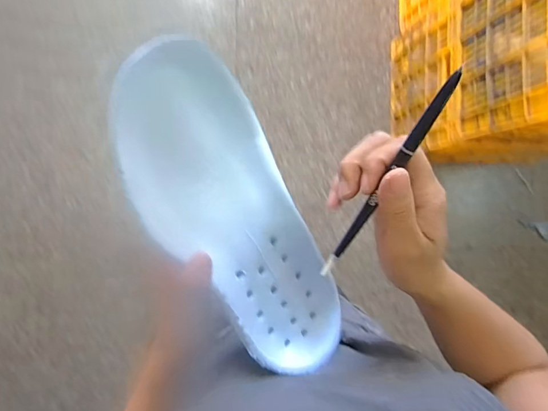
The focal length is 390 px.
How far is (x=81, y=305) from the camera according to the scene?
4.047 ft

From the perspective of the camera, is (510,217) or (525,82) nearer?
(525,82)

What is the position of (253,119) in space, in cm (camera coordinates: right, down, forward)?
(-1.8, -7.5, 34.0)

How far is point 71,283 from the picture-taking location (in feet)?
4.019

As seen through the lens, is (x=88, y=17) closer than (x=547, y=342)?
Yes

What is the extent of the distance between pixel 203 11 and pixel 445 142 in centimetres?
86.7

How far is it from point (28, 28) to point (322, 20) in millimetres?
949

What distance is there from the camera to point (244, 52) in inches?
51.04

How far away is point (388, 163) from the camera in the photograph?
0.796ft

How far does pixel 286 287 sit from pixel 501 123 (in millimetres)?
783

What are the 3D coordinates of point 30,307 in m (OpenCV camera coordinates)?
(-0.749, 0.314, 1.193)

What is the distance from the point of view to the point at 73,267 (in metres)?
1.224

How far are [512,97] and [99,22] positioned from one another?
1197 mm

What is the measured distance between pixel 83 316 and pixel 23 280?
0.208m

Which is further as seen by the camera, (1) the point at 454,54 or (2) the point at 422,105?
(2) the point at 422,105

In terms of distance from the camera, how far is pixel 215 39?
4.206 feet

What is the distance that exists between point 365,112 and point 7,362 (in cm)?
140.9

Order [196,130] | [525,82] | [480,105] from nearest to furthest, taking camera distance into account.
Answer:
[196,130] < [525,82] < [480,105]

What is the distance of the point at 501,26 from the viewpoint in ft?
2.937

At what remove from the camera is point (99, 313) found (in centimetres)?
124.6

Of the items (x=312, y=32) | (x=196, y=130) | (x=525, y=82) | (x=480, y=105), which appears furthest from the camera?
(x=312, y=32)

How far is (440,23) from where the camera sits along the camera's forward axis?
112.3 cm

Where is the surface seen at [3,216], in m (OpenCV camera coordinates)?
(-0.809, 0.034, 1.163)
